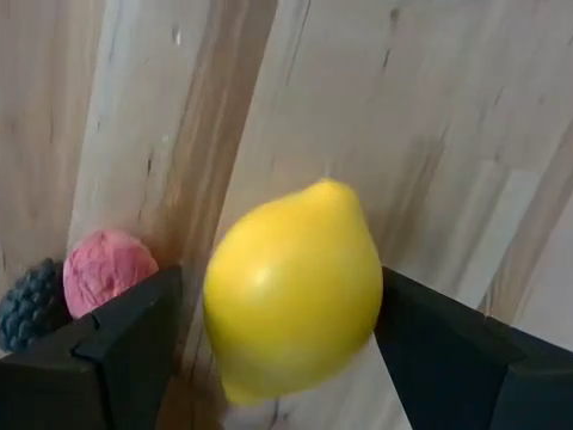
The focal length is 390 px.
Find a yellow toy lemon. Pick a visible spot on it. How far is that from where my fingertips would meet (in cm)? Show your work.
Where the fingertips would meet: at (283, 286), depth: about 11.0 cm
Yellow toy lemon: at (294, 276), depth: about 8.3 cm
Forward = object depth - fingertip depth = 8.3 - 11.0 = -2.7 cm
Right of the fingertips: about 0.0 cm
Down from the fingertips: about -0.7 cm
Straight-line distance = sqrt(forward^2 + right^2 + down^2) = sqrt((-2.7)^2 + 0.0^2 + (-0.7)^2) = 2.8 cm
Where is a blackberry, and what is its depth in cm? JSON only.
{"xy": [31, 311], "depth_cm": 10.8}
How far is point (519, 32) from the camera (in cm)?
10.3
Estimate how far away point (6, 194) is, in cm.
11.8
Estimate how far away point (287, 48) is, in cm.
10.5
